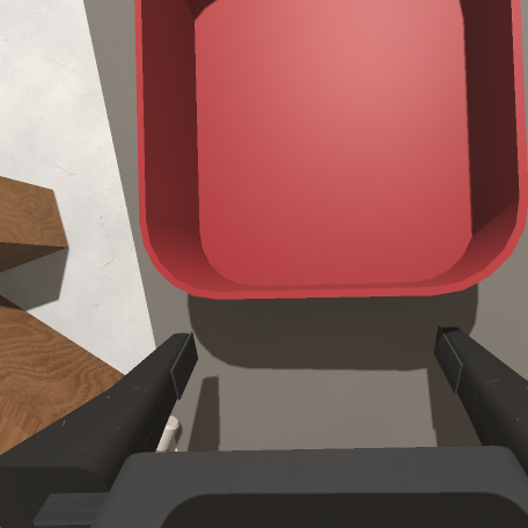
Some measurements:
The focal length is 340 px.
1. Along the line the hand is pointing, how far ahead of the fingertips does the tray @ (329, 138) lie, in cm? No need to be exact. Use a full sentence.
The along-axis distance from the fingertips to the tray @ (329, 138) works out to 5cm.
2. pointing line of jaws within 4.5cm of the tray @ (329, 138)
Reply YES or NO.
NO
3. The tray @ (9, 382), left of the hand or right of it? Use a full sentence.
Relative to the end effector, the tray @ (9, 382) falls on the left.
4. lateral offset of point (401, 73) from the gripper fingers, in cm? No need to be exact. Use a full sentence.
The arm's lateral step to align the jaws with point (401, 73) is 3cm right.
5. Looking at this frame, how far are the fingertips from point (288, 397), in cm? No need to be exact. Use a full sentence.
Measured from the fingertips, point (288, 397) is 4cm away.
